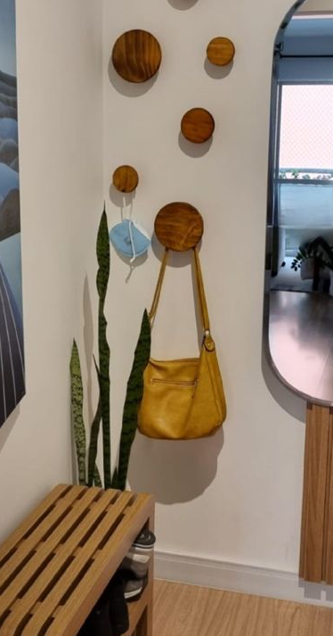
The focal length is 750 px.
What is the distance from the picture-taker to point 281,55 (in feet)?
7.05

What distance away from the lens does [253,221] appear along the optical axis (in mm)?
2281

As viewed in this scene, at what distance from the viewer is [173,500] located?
2.55 metres

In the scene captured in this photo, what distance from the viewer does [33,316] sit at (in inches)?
76.2

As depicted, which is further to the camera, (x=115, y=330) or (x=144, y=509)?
(x=115, y=330)

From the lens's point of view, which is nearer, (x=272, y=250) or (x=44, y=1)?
(x=44, y=1)

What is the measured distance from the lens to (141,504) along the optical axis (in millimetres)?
2049

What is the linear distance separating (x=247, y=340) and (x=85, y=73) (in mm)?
944

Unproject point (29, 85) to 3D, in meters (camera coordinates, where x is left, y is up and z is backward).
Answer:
(0.33, 0.57, -1.82)

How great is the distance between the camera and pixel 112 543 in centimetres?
181

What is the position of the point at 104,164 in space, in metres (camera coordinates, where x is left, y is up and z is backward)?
(0.20, 0.49, -2.38)

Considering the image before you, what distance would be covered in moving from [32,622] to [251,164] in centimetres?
140

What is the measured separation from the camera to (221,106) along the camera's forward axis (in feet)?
7.38

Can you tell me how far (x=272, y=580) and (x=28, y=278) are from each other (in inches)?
52.4

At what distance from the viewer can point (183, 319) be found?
2403 mm

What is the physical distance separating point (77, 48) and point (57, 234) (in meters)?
0.53

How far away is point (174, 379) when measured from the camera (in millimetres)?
2360

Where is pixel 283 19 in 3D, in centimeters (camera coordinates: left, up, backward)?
(-34, 87, -214)

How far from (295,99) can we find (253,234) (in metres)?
0.42

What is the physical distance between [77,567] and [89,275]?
0.95 metres
